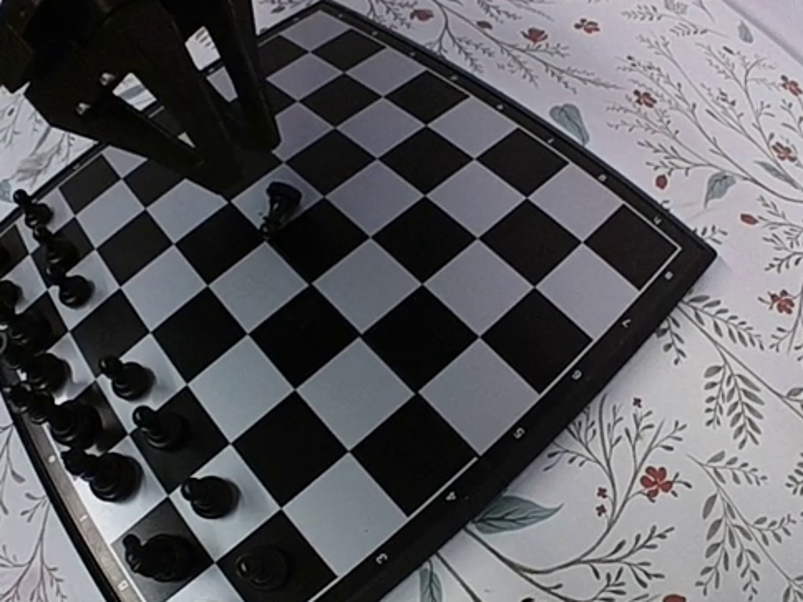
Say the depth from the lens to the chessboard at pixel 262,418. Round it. 21 centimeters
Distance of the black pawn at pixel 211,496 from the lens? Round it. 19 centimeters
